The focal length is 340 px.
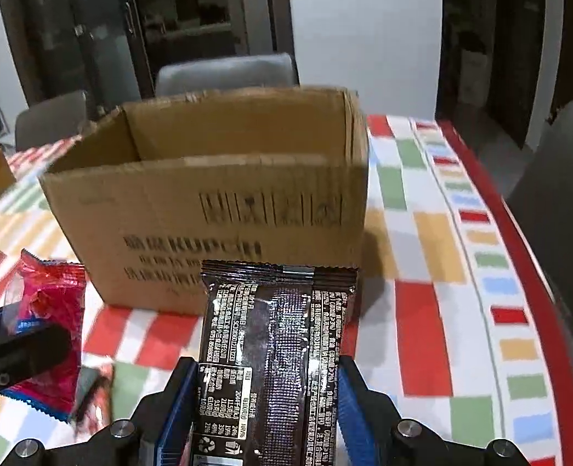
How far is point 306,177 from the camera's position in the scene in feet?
0.573

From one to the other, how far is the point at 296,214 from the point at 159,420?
0.137m

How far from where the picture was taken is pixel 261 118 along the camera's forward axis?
304 millimetres

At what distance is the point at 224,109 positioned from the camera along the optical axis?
30.3 centimetres

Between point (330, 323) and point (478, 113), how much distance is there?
3535 mm

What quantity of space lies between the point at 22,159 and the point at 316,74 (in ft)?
3.658

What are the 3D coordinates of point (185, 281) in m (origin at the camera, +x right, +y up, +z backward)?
(-0.077, -0.036, -0.248)

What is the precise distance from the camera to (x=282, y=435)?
9.1 centimetres

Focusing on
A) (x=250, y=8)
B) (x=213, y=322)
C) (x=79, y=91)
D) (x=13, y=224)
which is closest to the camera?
(x=213, y=322)

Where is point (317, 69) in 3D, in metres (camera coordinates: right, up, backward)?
(0.135, 0.675, -1.282)

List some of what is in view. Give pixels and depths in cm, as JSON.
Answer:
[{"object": "open cardboard box", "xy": [205, 219], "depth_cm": 20.3}, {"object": "long dark brown snack packet", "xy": [277, 312], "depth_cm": 11.5}, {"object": "pink packet", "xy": [52, 290], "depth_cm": 11.1}]

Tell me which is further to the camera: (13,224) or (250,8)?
(250,8)

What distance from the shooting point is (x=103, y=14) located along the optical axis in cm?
126.1

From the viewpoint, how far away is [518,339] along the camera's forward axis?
0.781 feet

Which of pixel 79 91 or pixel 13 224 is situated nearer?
pixel 13 224

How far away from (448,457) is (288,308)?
0.072m

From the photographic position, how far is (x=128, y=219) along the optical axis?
21.2cm

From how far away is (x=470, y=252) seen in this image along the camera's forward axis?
0.325m
